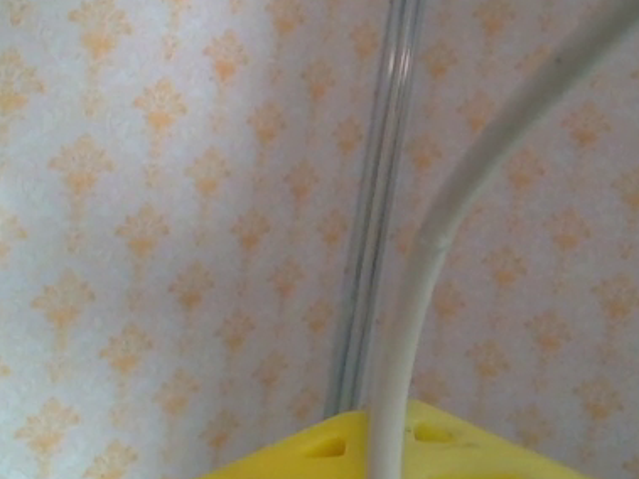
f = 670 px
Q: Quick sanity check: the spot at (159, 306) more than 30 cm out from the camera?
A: Yes
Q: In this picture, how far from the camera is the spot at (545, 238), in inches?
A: Around 30.4 in
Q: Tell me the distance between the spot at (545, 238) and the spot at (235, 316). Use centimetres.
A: Around 37.7 cm
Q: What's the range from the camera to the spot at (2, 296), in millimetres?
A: Around 582 mm
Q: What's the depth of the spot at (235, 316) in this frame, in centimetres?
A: Around 79.1 cm
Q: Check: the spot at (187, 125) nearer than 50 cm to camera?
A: No
